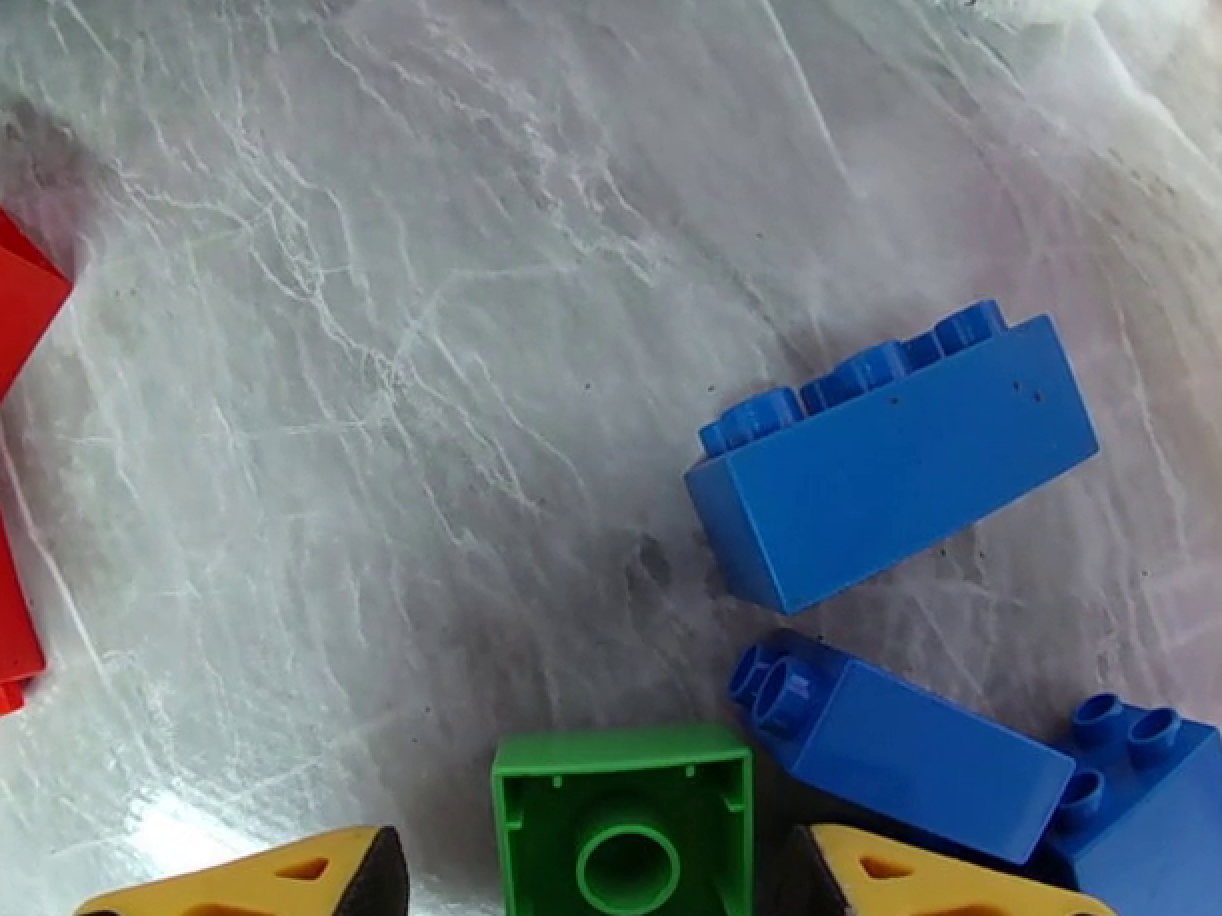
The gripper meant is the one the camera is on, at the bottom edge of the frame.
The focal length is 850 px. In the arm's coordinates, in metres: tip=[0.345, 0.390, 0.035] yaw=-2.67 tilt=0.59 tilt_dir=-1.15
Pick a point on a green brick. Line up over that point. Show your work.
Green brick: at (629, 815)
Going straight down, the gripper lands at: (603, 852)
Error right in the picture ≈ 0.003 m
Error up in the picture ≈ 0.004 m
Picture right, in the arm's axes = (cos(yaw), sin(yaw)) = (cos(-2.67), sin(-2.67)) = (-0.891, -0.454)
Picture up, in the arm's axes = (-sin(yaw), cos(yaw)) = (0.454, -0.891)
Move = error right × picture right + error up × picture up = 0.003 × (-0.891, -0.454) + 0.004 × (0.454, -0.891) = (-0.001, -0.005) m
Target = tip + move = (0.345, 0.390) + (-0.001, -0.005) = (0.344, 0.385) m
Length of the move = √((-0.001)² + (-0.005)²) = 0.005 m
Lined up before moving (within 0.02 m)? 0.005 < 0.02, so yes
